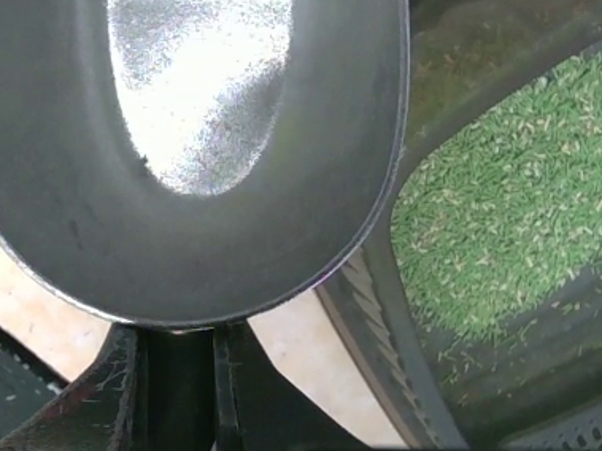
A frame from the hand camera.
The estimated distance from the spot at (482, 124) to the grey metal scoop located at (183, 78) is 27.0 centimeters.
The range from the camera to the spot at (443, 315) is 45.6 centimeters.
Between the grey metal scoop located at (183, 78) and the spot at (401, 312), the one lying at greater depth is the spot at (401, 312).
In terms of distance to the camera, between the spot at (272, 80) and the spot at (482, 124) the larger belongs to the spot at (482, 124).
Of the spot at (67, 272) and the spot at (482, 189), nearest the camera position is the spot at (67, 272).
Seen from the camera, the spot at (470, 61) lies at a depth of 26.1 centimeters.
